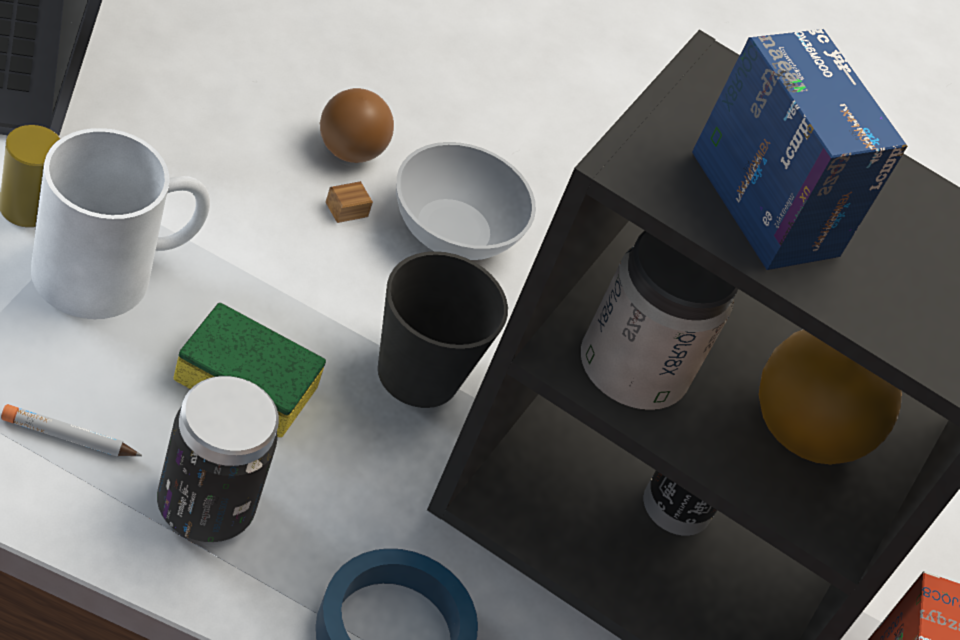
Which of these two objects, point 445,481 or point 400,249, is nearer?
point 445,481

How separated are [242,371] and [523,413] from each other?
0.665ft

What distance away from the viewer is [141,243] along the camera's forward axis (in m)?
1.255

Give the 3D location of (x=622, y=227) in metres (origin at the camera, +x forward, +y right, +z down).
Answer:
(1.234, 0.093, -0.060)

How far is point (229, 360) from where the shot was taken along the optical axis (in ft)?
4.141

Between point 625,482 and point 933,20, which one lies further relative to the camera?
point 933,20

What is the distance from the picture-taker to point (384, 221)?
142.7 centimetres

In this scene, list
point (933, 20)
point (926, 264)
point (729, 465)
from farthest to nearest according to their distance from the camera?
point (933, 20) → point (729, 465) → point (926, 264)

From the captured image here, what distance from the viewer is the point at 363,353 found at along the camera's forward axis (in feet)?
4.392

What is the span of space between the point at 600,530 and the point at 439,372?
153 mm

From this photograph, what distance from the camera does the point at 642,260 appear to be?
107.8 centimetres

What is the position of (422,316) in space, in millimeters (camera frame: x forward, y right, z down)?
(1339, -41, -2)

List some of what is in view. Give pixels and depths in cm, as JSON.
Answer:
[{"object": "cylinder", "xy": [24, 173], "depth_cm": 129.0}, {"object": "jar", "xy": [655, 325], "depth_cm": 108.0}]

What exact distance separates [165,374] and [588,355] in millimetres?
314

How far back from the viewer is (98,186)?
130.7cm

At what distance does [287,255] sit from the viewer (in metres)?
1.380

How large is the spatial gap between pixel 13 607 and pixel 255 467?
2.496ft

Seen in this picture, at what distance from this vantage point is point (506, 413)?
1251 millimetres
